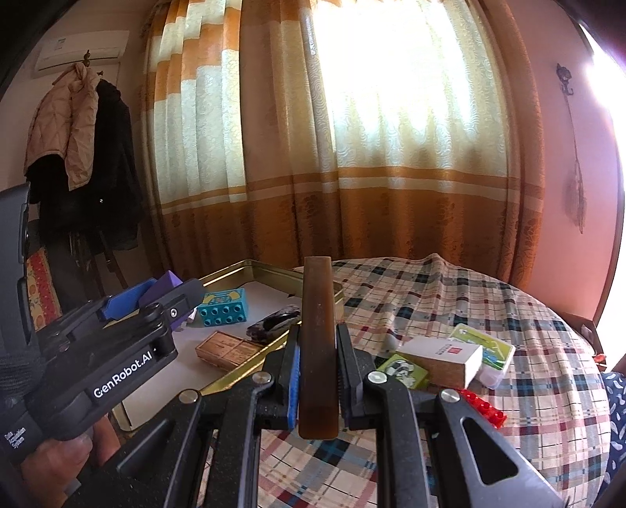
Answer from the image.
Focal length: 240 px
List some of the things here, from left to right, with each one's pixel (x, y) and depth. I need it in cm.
brown wooden box: [221, 349], 23.0 cm
teal toy brick: [229, 306], 29.4 cm
patterned curtain: [279, 132], 69.7 cm
gold metal tray: [290, 281], 36.3 cm
white box: [449, 363], 16.1 cm
red toy brick: [496, 417], 11.8 cm

